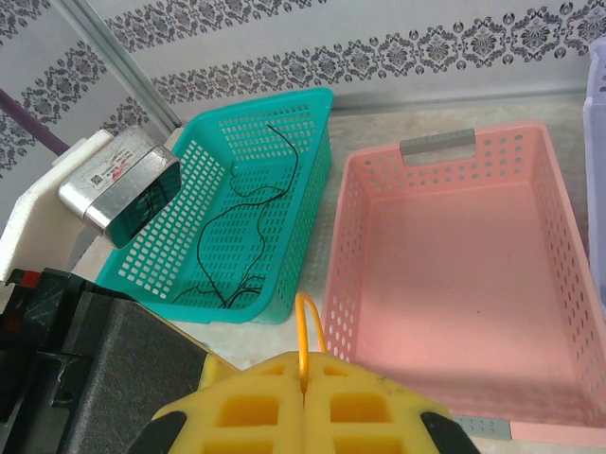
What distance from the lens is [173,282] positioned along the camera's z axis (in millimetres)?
546

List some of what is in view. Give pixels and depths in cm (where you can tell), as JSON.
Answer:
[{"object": "teal basket", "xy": [275, 104], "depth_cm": 55.6}, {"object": "black cable", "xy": [237, 221]}]

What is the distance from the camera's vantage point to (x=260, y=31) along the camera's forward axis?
617mm

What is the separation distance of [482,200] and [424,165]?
0.08 meters

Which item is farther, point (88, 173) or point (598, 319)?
point (598, 319)

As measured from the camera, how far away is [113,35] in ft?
2.45

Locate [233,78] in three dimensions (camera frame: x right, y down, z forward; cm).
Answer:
(-13.7, -29.9, 72.9)

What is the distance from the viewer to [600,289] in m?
0.28

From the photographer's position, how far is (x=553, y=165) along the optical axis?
34.1 cm

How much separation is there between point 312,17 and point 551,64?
33.9 centimetres

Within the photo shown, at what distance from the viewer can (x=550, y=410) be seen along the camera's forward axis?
0.30 m

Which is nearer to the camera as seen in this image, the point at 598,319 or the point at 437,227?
the point at 598,319

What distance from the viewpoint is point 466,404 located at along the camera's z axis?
32.6 centimetres

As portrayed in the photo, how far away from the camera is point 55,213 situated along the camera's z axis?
0.467 ft

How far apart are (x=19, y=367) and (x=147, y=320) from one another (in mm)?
36

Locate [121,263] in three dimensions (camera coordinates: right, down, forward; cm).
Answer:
(-23.9, 4.3, 48.8)

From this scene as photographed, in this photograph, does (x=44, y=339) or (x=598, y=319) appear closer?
(x=44, y=339)

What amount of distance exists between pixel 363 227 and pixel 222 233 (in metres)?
0.23
